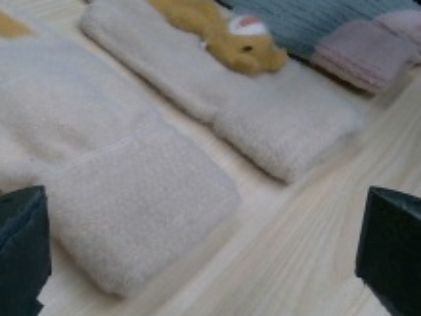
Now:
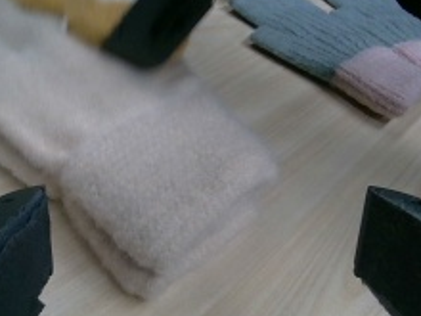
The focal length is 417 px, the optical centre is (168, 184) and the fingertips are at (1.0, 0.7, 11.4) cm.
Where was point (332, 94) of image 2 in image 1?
[312, 72]
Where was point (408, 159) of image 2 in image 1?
[395, 133]
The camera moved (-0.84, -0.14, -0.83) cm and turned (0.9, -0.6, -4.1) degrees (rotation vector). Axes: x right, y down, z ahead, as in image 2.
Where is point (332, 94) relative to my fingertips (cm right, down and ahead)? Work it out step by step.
Same point in image 1: (312, 72)
Lens distortion: small
With the camera's turn undone = (312, 72) rotated by (-0.9, 0.6, 4.1) degrees = (324, 89)
Parallax in x = 324 − 332 = -8 px, too small to triangulate
Depth ≈ 28.5 cm
Right of the camera = (x − centre x) × depth ÷ focal length = (332 − 168) × 28.5 ÷ 417 = 11.2 cm
Down from the camera = (y − centre y) × depth ÷ focal length = (94 − 184) × 28.5 ÷ 417 = -6.2 cm
From the fingertips = (right, down, depth) − fingertips = (11.2, -6.2, 28.5) − (1.0, 0.7, 11.4) = (10.2, -6.9, 17.1) cm
If I closed now, would that point be between the fingertips? no
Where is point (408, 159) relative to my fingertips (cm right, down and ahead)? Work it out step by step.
Same point in image 1: (395, 133)
Lens distortion: small
With the camera's turn undone = (395, 133) rotated by (-0.9, 0.6, 4.1) degrees = (403, 156)
Parallax in x = 403 − 408 = -5 px, too small to triangulate
Depth ≈ 25.8 cm
Right of the camera ≈ 15.0 cm
Down from the camera ≈ -1.5 cm
From the fingertips = (right, down, depth) − fingertips = (15.0, -1.5, 25.8) − (1.0, 0.7, 11.4) = (14.0, -2.2, 14.4) cm
If I closed now, would that point be between the fingertips? no
